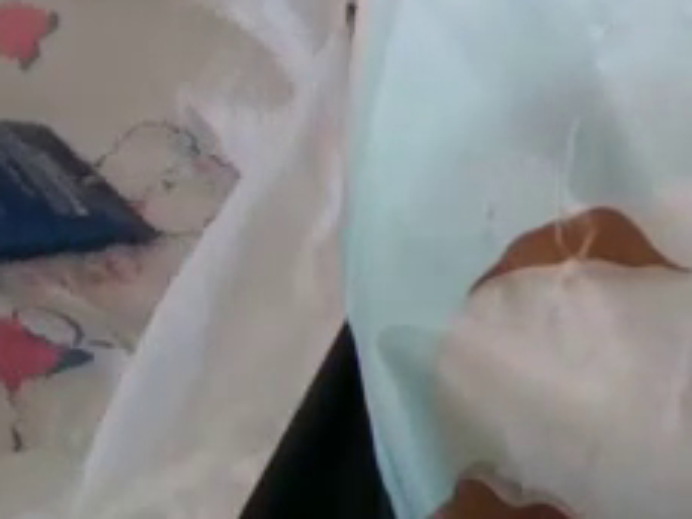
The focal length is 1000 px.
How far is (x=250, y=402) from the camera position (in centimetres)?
30.1

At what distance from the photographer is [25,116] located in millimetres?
487

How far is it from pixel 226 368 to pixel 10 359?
11.8 cm

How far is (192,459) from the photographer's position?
29.2cm

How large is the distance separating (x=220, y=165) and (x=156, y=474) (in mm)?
238

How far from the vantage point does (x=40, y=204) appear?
0.424 meters

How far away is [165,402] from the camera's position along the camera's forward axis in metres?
0.280

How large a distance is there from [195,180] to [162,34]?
2.76 inches

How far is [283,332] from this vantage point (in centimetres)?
30.6

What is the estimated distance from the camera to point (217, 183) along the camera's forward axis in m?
0.489

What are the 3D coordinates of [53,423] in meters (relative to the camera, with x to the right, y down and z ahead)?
(-0.094, 0.055, 0.356)

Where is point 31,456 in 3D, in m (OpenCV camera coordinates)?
(-0.096, 0.063, 0.336)

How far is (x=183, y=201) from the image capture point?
479 mm

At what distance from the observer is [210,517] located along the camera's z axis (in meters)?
0.304

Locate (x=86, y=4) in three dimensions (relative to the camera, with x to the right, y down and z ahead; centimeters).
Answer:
(-11.3, -11.5, 48.7)
